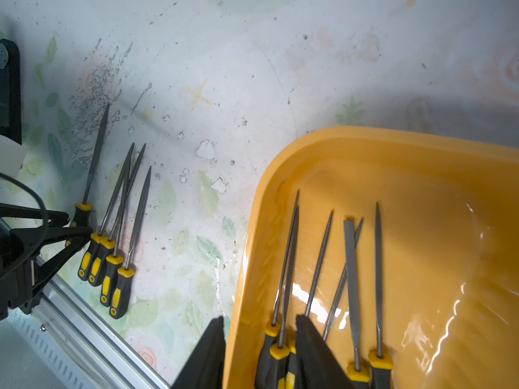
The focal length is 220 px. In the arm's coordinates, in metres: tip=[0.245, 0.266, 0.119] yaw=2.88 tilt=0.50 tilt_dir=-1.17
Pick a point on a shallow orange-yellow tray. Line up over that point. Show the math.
Shallow orange-yellow tray: at (470, 199)
Where the gripper would land: (292, 253)
Error right in the image ≈ 0.123 m
Error up in the image ≈ 0.050 m
Image right, in the arm's axes = (cos(yaw), sin(yaw)) = (cos(2.88), sin(2.88)) = (-0.966, 0.259)
Image up, in the arm's axes = (-sin(yaw), cos(yaw)) = (-0.259, -0.966)
Move = error right · image right + error up · image up = 0.123 · (-0.966, 0.259) + 0.050 · (-0.259, -0.966) = (-0.132, -0.016) m
Goal = tip + move = (0.245, 0.266) + (-0.132, -0.016) = (0.113, 0.250) m
Length of the move = √((-0.132)² + (-0.016)²) = 0.133 m
Lined up to begin with (within 0.02 m)? 0.133 ≥ 0.02, so no
